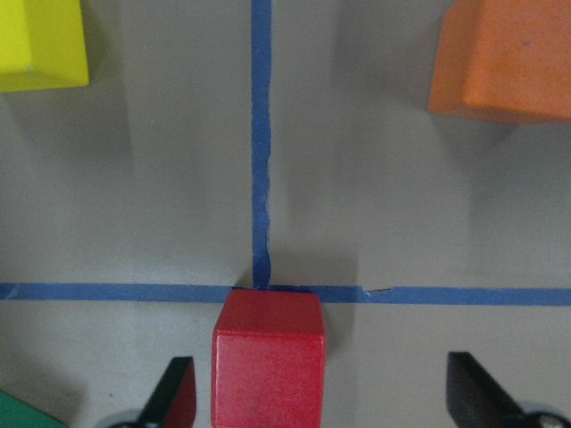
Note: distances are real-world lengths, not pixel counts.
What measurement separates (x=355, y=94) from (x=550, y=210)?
11.7 cm

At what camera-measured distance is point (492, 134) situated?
8.14 inches

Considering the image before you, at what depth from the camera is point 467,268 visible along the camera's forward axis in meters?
0.219

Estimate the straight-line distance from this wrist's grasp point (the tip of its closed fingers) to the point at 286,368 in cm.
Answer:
2.4

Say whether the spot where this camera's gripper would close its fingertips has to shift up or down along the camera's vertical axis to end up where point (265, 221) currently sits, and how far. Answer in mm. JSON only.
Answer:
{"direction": "up", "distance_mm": 55}

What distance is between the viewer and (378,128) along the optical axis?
20.8 cm

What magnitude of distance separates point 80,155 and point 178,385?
14.2 cm

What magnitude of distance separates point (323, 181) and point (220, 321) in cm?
8.6

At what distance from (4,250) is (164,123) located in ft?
0.375

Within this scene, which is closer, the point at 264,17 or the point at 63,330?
the point at 264,17

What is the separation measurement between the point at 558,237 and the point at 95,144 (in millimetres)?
245

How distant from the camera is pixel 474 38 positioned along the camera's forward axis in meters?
0.155

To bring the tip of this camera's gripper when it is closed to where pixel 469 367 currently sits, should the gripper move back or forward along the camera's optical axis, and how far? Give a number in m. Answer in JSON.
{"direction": "back", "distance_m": 0.029}

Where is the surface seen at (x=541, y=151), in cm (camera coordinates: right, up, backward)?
(12.6, 3.0, -20.8)

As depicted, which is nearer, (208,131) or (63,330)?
(208,131)

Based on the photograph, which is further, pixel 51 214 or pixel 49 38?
pixel 51 214

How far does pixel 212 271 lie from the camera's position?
0.731ft

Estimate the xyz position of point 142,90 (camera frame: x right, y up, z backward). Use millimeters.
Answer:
(-75, 61, -207)

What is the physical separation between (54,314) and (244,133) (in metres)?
0.146

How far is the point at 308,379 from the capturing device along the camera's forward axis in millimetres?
179

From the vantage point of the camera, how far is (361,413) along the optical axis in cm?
23.5

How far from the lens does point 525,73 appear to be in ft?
0.510

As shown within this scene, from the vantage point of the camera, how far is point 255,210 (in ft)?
0.710

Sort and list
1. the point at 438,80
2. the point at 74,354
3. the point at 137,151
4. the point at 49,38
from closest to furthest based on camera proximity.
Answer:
the point at 49,38 → the point at 438,80 → the point at 137,151 → the point at 74,354

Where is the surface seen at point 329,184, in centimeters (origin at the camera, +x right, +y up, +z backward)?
(2.0, 1.4, -21.3)

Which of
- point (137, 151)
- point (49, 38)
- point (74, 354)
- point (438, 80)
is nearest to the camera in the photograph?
point (49, 38)

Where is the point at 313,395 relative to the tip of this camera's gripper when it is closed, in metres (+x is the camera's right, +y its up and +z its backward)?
(-0.001, -0.020, -0.020)
